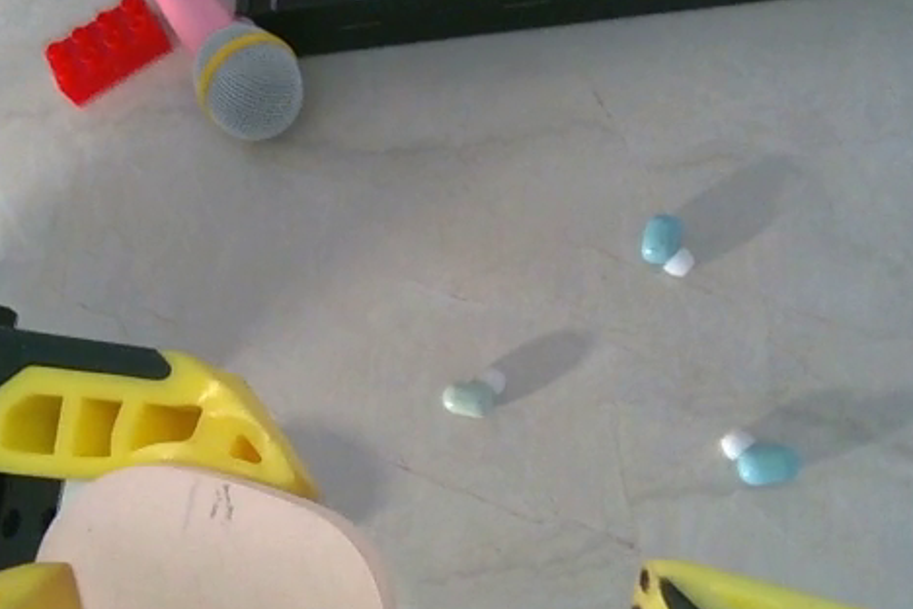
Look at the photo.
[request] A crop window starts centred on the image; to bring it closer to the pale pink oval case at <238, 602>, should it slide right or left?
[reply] Left
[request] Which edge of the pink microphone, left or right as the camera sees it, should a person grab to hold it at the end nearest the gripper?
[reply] Right
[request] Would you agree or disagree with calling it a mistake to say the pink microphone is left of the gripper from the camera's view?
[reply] Disagree
